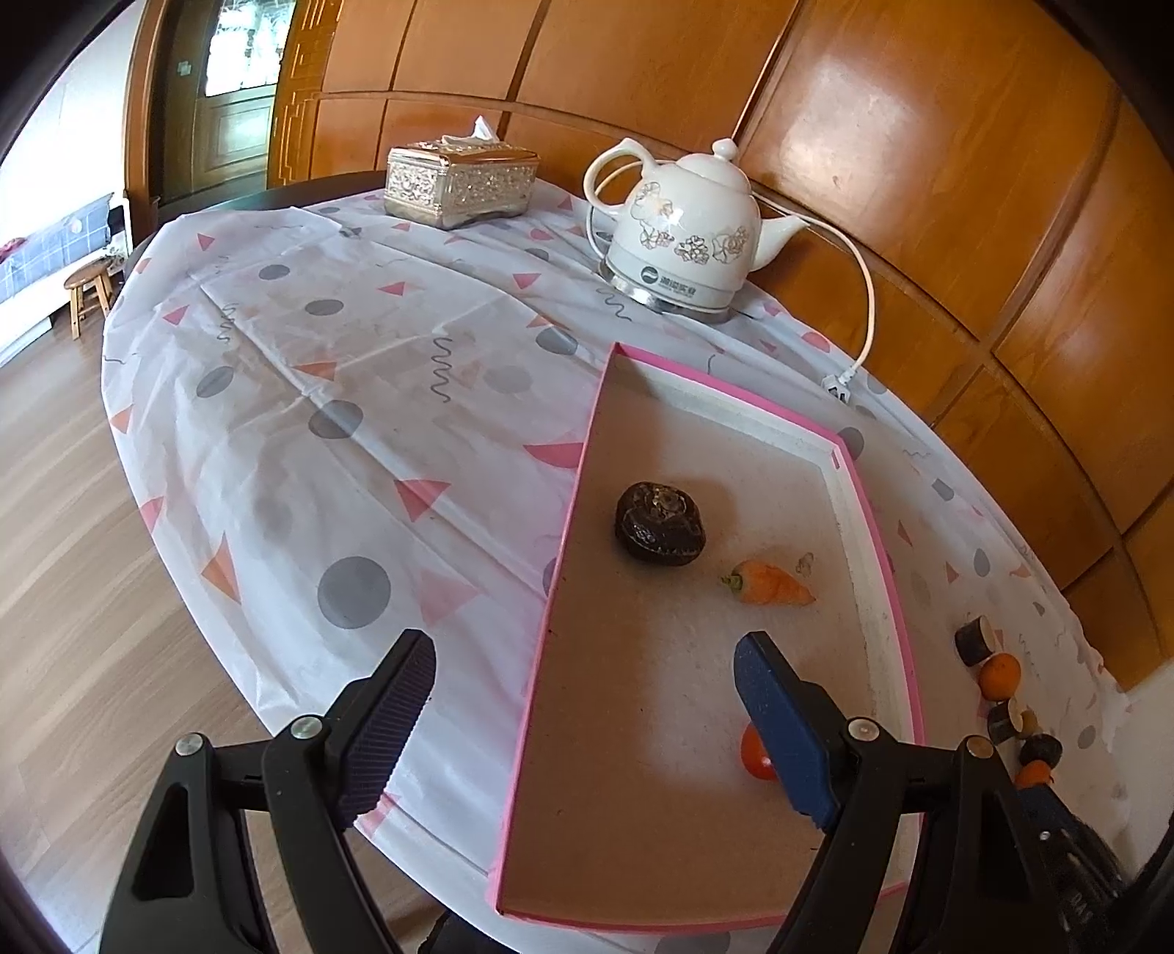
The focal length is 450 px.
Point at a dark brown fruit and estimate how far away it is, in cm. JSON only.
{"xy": [658, 518], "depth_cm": 19.4}
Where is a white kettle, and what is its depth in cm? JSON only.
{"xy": [690, 230], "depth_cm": 34.7}
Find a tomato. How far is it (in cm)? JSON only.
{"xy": [752, 756], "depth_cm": 14.2}
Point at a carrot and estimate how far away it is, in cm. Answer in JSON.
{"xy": [756, 581], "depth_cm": 19.3}
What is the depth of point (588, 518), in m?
0.211
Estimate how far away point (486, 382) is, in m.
0.260
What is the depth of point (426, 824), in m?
0.118
